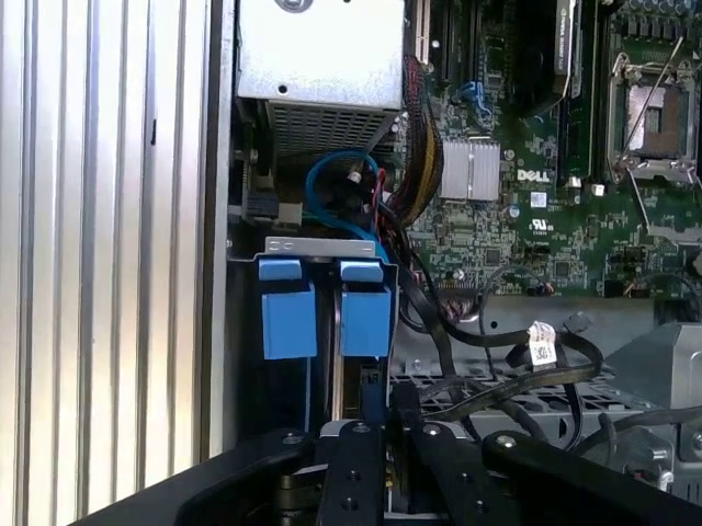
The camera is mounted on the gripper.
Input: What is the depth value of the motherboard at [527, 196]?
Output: Maybe 328 millimetres.
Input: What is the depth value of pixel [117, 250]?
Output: Maybe 313 millimetres.
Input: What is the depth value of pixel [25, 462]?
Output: Maybe 307 millimetres.
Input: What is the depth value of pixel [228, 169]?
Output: Maybe 156 millimetres.
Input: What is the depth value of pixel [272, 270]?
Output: Maybe 166 millimetres.
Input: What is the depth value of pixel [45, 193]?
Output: Maybe 304 millimetres.
